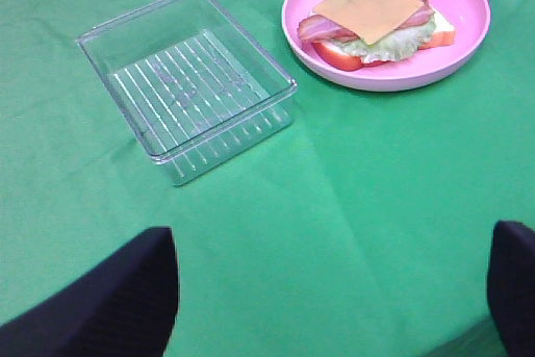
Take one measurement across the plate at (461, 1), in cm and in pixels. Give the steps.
Physical size ≈ 20.6 cm
Edge pixels: (282, 20), (489, 20)
Size in pixels = 489 − 282 = 207 px
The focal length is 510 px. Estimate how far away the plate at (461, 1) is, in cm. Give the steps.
Distance = focal length × physical size / size in pixels = 510 × 20.6 / 207 = 50.8 cm
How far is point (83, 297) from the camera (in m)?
0.09
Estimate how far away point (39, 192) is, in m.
0.43
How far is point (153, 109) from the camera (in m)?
0.49
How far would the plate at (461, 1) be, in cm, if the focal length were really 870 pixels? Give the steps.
Distance = focal length × physical size / size in pixels = 870 × 20.6 / 207 = 86.6 cm
